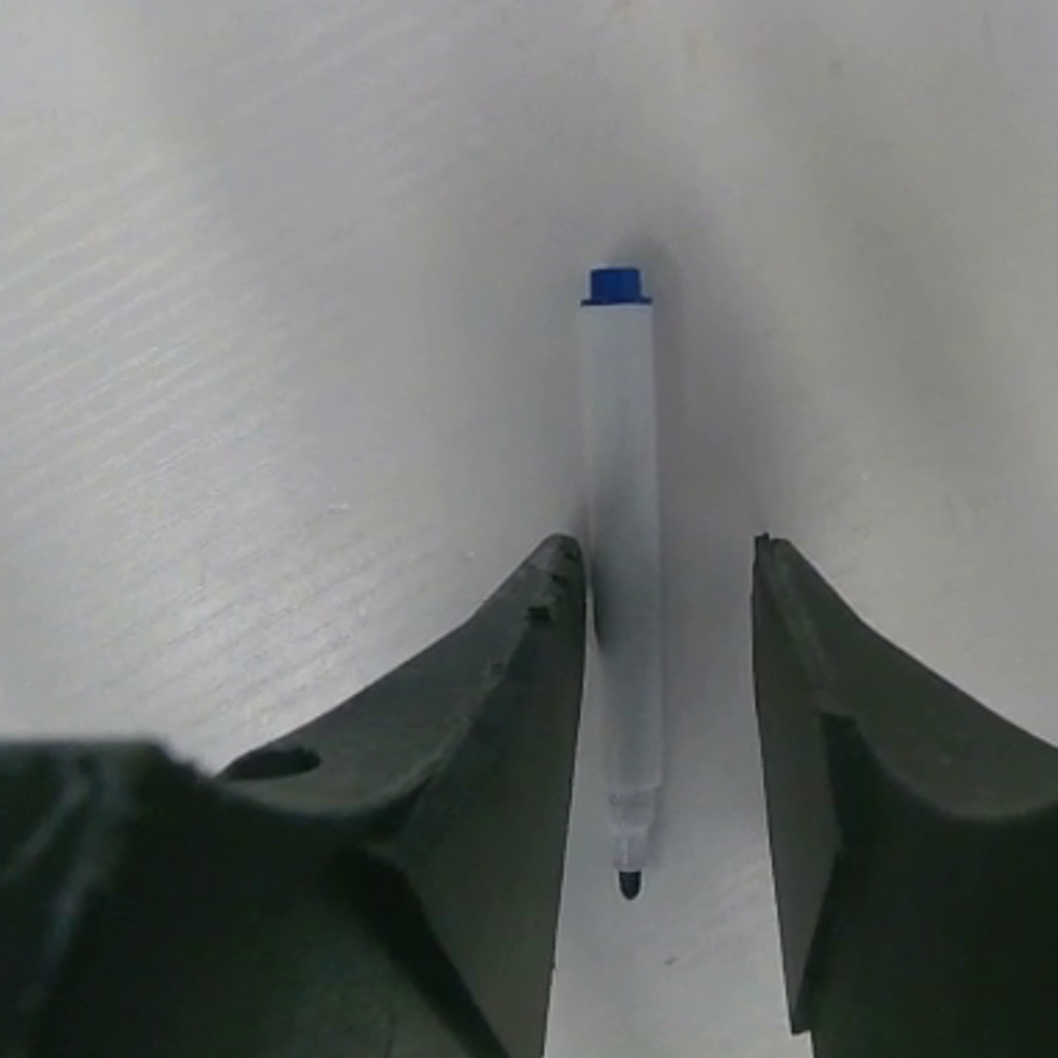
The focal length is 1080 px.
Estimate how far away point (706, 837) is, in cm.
15.7
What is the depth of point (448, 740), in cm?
8.0
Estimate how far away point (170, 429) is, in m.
0.147
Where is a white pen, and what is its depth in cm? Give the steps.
Location: (620, 540)
Opposite edges: (612, 267), (634, 894)
Size in pixels = sqrt((634 - 612)^2 + (894 - 267)^2) = 627 px
True size: about 9.0 cm
Depth = focal length * true size / size in pixels = 1080 * 9.0 / 627 = 15.5 cm
